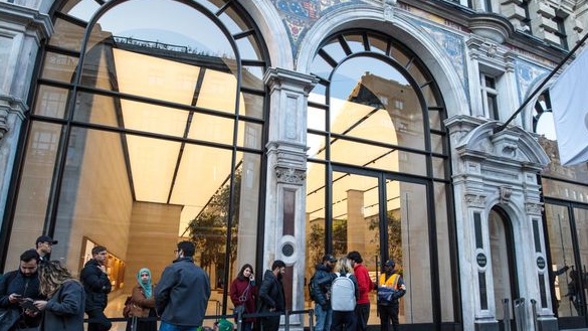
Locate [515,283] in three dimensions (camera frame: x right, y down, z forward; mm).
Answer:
(6588, 3494, 12237)

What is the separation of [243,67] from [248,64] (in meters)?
0.17

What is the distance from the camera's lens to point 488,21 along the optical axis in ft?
43.9

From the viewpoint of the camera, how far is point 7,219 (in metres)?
7.34

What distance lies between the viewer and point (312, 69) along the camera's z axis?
36.4 ft

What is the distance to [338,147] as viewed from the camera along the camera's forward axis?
10.9 metres

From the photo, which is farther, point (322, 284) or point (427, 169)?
point (427, 169)

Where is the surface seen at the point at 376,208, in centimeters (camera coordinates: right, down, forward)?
(221, 115, 1096)

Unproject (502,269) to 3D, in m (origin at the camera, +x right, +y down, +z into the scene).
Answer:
(6.28, 3.12, 12.39)

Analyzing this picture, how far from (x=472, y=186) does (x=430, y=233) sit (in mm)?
1839

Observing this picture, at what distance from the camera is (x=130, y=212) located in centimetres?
841

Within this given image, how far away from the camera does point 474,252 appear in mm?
11252

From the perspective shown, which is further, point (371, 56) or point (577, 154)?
point (371, 56)

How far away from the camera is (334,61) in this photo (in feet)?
38.0

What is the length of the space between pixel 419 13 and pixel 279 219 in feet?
26.9

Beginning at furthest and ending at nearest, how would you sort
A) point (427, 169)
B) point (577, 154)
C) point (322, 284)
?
point (427, 169) > point (577, 154) > point (322, 284)

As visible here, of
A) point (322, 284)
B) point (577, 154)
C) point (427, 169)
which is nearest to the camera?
point (322, 284)

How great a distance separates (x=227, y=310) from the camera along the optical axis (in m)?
8.46

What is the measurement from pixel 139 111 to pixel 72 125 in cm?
134

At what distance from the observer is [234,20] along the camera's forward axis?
34.4 feet

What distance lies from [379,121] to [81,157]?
7886mm

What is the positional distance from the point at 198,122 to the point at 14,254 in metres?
4.35
